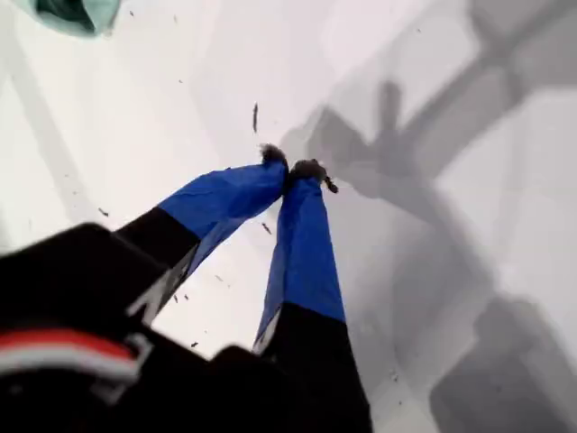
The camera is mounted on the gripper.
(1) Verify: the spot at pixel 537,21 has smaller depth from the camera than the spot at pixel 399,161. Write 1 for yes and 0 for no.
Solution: 1
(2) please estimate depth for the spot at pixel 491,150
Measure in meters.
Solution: 0.135 m
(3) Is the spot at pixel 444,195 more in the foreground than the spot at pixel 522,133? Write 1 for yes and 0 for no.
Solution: 0
